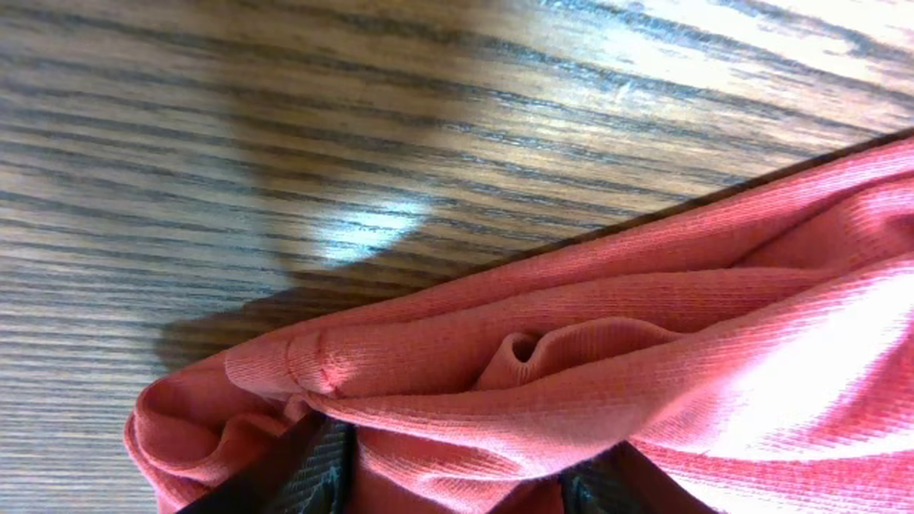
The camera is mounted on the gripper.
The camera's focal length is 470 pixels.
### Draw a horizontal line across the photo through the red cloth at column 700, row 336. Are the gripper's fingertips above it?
No.

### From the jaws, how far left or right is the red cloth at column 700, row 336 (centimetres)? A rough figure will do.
Best guess: 4 cm right.

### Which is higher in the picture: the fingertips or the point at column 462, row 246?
In the picture, the point at column 462, row 246 appears higher than the fingertips.

